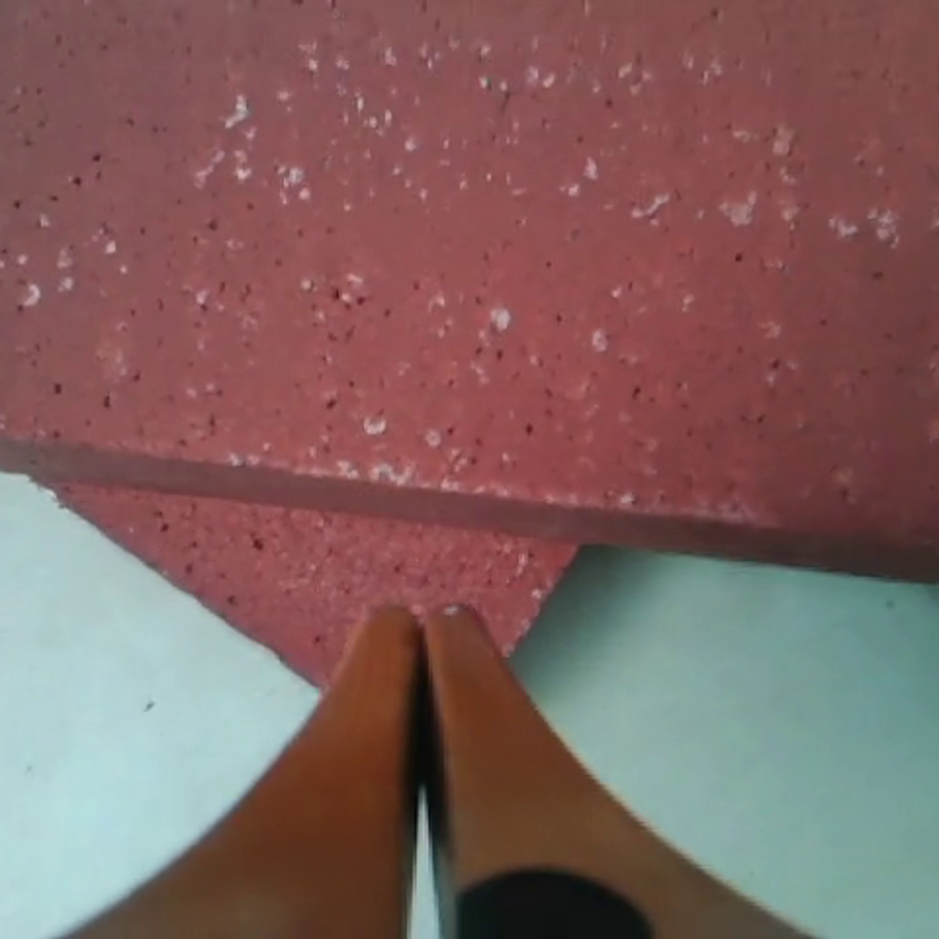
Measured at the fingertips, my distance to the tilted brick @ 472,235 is 3.5in.
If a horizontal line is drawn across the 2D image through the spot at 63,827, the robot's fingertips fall above it.
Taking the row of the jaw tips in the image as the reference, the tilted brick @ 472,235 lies above it.
